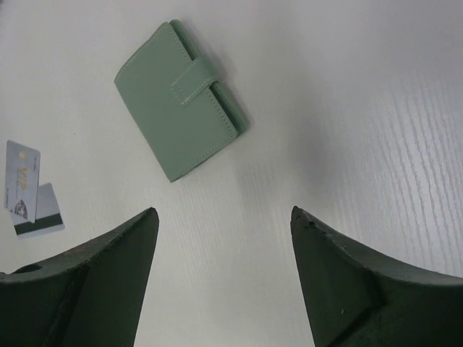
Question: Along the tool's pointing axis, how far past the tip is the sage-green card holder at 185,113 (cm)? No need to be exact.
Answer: Approx. 10 centimeters

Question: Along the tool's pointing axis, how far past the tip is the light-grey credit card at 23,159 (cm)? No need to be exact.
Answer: Approx. 14 centimeters

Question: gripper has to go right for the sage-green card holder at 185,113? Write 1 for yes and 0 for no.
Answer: 0

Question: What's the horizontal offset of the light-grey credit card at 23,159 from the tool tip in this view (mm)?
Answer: Left by 231 millimeters

